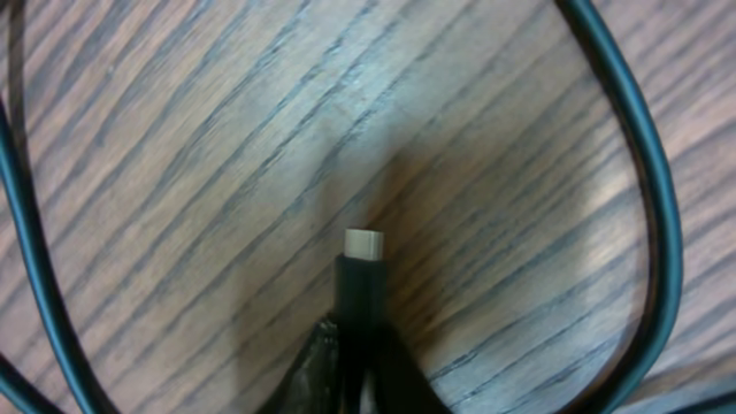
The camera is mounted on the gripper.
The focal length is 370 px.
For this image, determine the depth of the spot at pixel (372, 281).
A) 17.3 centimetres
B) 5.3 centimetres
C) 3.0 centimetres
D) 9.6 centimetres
D
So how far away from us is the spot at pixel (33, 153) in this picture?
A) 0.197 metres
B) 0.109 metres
B
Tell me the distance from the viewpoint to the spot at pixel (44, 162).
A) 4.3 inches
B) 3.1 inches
A
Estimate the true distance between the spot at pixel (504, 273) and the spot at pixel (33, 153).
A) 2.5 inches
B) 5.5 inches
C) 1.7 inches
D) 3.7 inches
B
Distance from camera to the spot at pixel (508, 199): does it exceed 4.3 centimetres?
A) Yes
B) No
A
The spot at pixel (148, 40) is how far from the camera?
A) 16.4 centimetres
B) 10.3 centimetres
B
